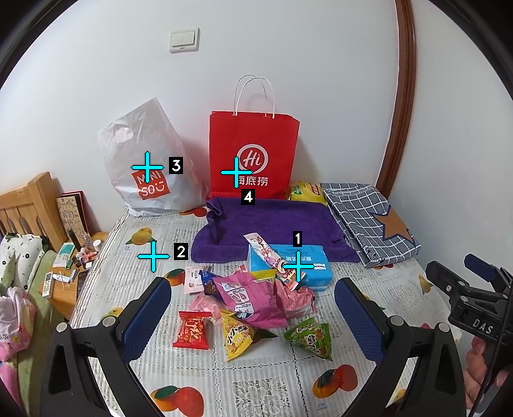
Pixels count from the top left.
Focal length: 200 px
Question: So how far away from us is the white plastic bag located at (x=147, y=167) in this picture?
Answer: About 0.423 m from the camera.

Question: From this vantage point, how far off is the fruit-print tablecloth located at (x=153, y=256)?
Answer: Maybe 0.404 m.

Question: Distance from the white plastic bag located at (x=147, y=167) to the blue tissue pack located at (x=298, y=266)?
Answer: About 0.412 m.

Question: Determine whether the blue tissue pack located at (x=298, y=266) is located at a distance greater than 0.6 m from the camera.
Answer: no

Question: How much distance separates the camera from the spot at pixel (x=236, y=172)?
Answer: The spot at pixel (x=236, y=172) sits about 0.527 m away.

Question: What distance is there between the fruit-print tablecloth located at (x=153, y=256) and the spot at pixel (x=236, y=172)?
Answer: 0.306 m or so.

